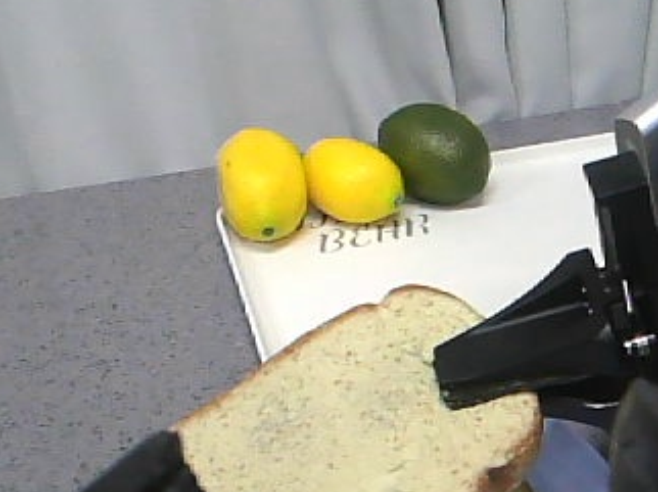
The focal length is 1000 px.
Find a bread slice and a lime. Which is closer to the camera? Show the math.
Bread slice: pixel (344, 480), depth ≈ 36.6 cm
Lime: pixel (438, 150), depth ≈ 69.0 cm
Compare the depths: 36.6 < 69.0
Closer: bread slice
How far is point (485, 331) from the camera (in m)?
0.39
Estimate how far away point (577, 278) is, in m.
0.38
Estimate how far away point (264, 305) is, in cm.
62.2
